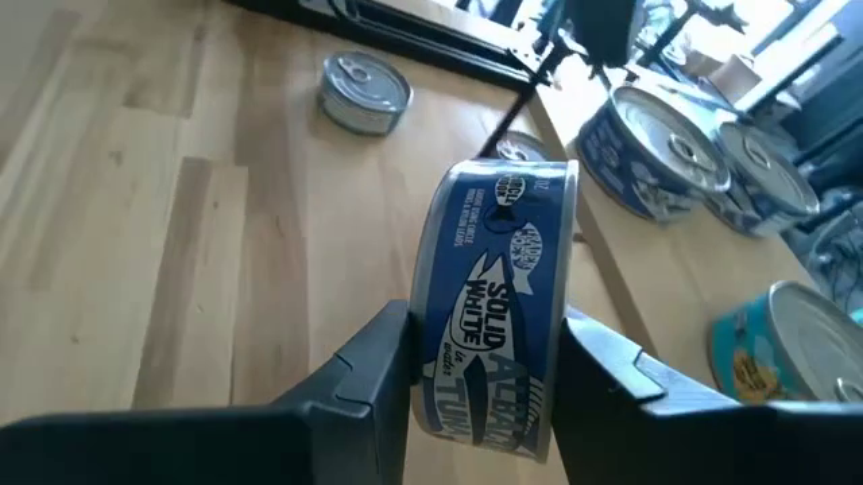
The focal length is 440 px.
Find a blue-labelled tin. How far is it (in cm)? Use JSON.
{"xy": [498, 310], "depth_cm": 9.2}
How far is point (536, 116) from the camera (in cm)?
28.6
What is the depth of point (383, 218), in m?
0.36
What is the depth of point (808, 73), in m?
3.55
